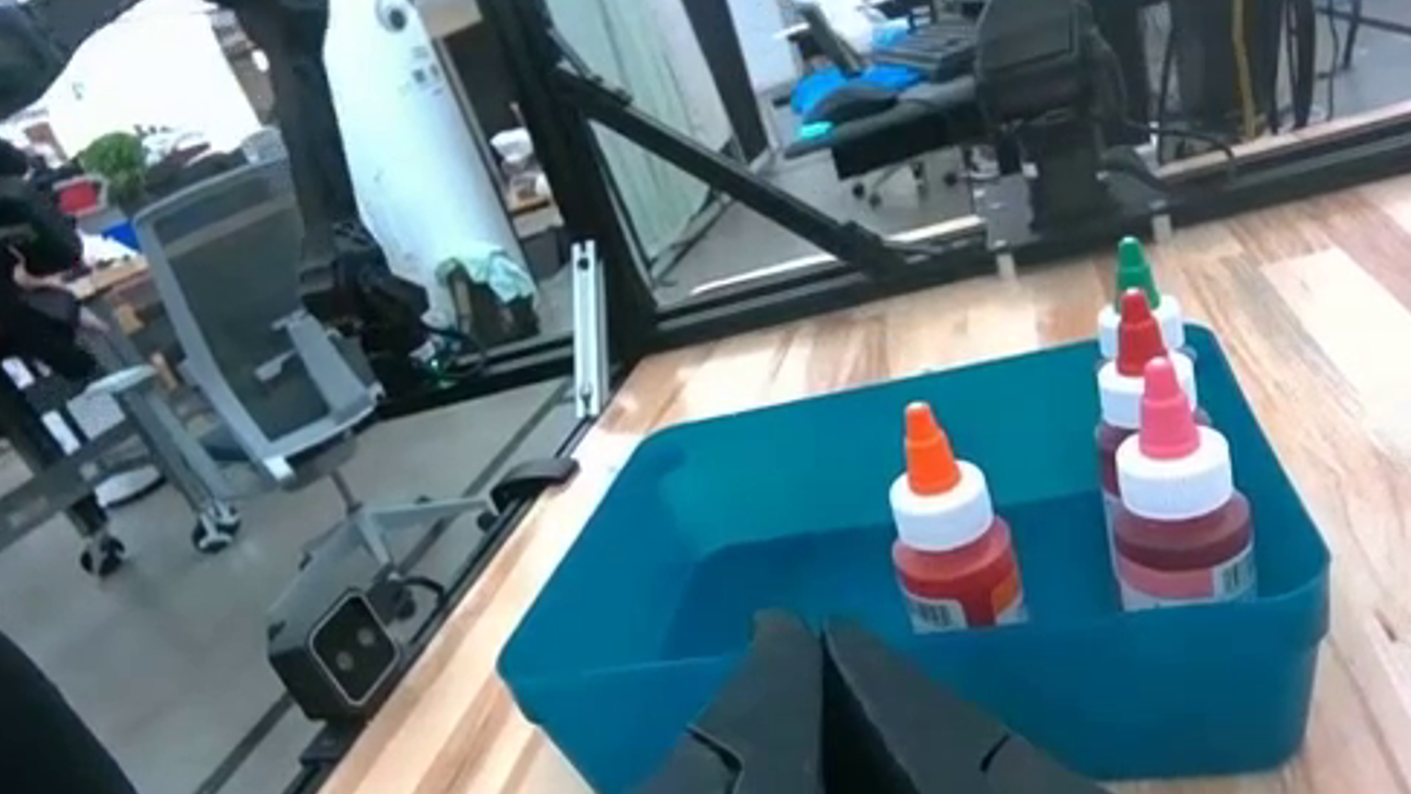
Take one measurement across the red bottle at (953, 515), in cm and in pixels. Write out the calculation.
Actual size ~ 2.6 cm
Opposite edges: (898, 528), (991, 507)
Size in pixels = sqrt((991 - 898)**2 + (528 - 507)**2) = 95 px
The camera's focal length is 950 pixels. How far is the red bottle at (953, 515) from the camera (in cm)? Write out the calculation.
Depth = focal length * actual size / size in pixels = 950 * 2.6 / 95 = 26.0 cm
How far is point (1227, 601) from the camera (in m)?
0.250
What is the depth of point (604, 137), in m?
0.757
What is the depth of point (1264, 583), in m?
0.266
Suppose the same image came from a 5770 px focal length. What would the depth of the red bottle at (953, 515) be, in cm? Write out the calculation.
Depth = focal length * actual size / size in pixels = 5770 * 2.6 / 95 = 157.9 cm
